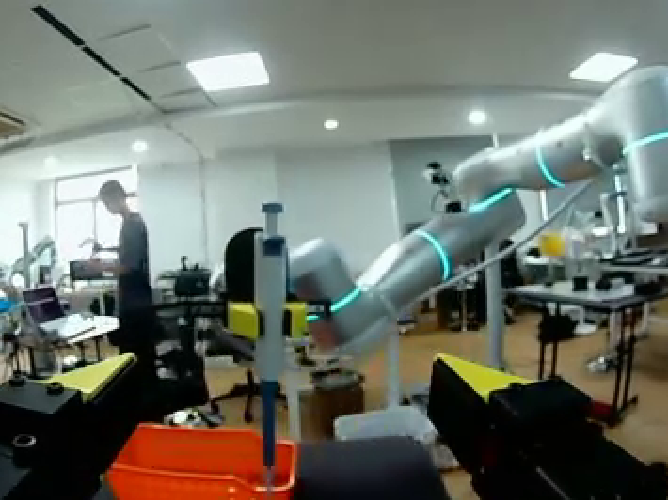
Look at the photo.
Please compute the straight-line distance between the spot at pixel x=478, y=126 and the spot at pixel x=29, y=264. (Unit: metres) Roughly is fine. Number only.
5.44
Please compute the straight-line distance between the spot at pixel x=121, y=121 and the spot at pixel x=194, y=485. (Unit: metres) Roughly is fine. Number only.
4.11
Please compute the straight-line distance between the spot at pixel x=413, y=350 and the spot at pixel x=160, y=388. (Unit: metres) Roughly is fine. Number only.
2.84
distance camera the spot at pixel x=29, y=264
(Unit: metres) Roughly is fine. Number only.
2.51
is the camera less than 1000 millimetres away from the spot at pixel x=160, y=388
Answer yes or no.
No
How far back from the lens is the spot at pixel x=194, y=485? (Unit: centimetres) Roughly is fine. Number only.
46
